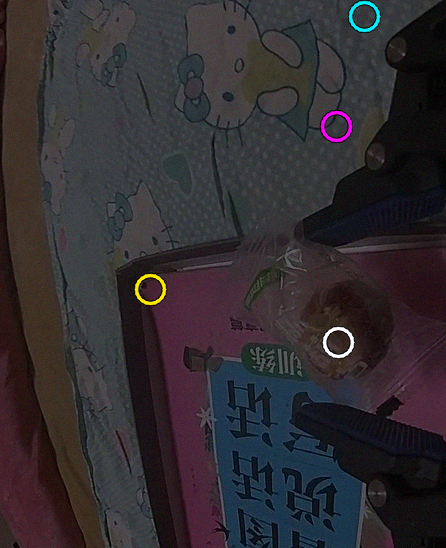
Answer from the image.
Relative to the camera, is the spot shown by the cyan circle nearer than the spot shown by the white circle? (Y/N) N.
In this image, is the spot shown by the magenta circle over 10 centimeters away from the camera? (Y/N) Y.
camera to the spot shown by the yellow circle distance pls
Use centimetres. 26.8 centimeters.
